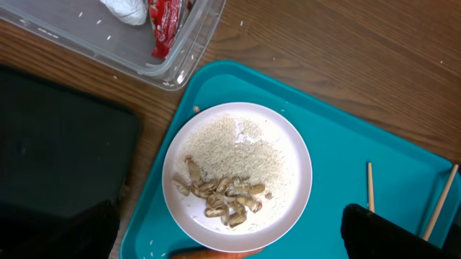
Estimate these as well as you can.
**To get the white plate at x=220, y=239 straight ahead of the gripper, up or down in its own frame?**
down

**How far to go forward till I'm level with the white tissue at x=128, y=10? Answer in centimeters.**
approx. 21.2 centimeters

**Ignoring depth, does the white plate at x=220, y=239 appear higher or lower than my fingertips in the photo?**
lower

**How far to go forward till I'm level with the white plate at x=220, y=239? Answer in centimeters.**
approx. 13.3 centimeters

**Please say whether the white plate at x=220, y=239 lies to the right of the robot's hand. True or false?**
false

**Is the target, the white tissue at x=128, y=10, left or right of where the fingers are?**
left

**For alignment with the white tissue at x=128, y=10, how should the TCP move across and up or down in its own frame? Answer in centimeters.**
left by 11.1 centimeters, up by 7.8 centimeters

